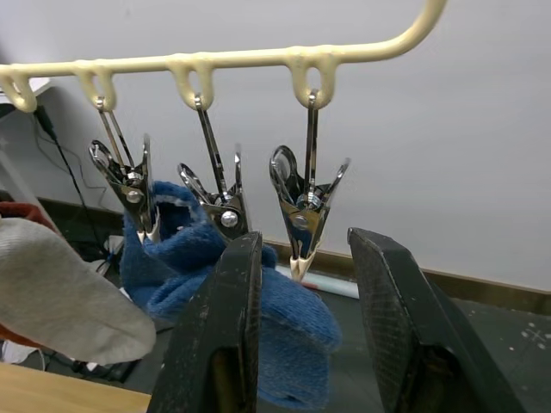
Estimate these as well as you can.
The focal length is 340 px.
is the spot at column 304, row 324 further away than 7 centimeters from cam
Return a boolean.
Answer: True
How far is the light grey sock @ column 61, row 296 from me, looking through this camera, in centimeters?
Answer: The light grey sock @ column 61, row 296 appears at a camera distance of 21.8 centimeters.
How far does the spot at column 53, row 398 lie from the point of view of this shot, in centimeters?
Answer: The depth of the spot at column 53, row 398 is 30.8 centimeters.
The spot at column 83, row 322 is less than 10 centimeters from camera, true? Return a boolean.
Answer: False
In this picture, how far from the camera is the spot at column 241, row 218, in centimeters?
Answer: From where the picture was taken, the spot at column 241, row 218 is about 16.1 centimeters away.
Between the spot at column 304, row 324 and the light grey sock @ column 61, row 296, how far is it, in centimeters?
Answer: The segment joining the light grey sock @ column 61, row 296 and the spot at column 304, row 324 has a length of 17.8 centimeters.
